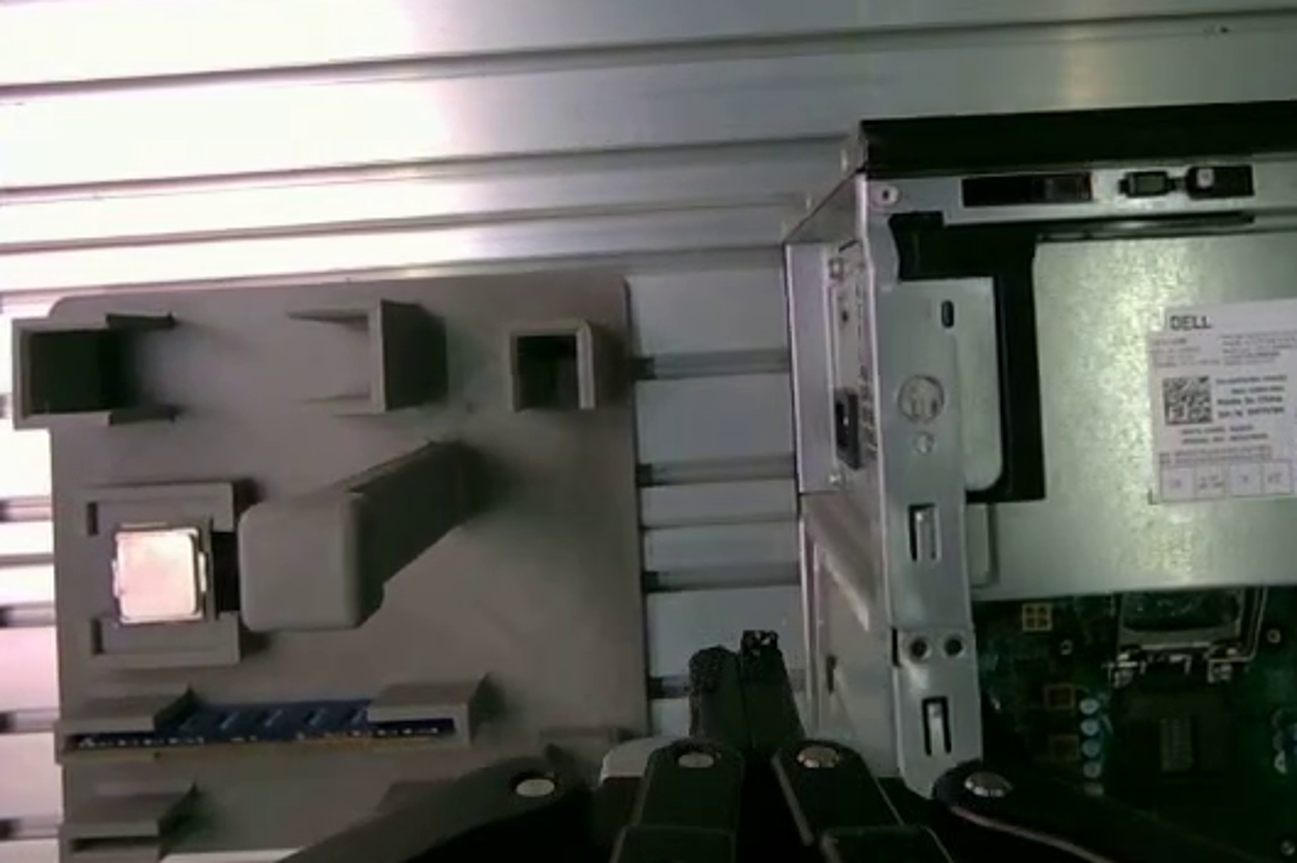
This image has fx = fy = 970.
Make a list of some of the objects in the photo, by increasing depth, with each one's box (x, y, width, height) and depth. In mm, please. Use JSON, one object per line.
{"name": "blue RAM stick", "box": [69, 699, 385, 54], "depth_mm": 343}
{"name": "silver CPU chip", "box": [113, 527, 93, 98], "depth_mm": 347}

